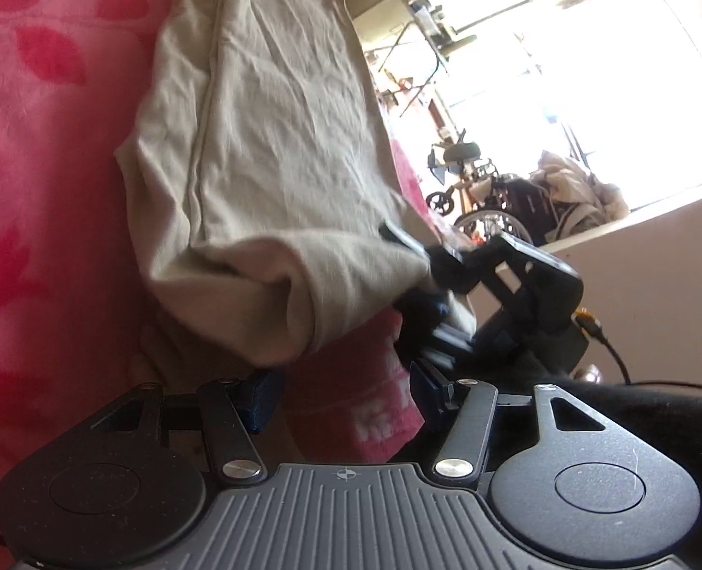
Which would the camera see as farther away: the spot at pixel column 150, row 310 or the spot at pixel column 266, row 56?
the spot at pixel column 266, row 56
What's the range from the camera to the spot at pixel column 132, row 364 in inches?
about 4.9in
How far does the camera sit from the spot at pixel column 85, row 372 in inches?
about 4.2in
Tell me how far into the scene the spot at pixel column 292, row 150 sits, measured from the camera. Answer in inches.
about 8.2in
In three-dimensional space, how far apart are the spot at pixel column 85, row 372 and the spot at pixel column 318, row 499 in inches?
about 4.2in
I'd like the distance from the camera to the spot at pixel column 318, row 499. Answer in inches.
about 2.2in
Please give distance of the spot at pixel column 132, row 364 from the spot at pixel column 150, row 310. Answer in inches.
about 1.0in
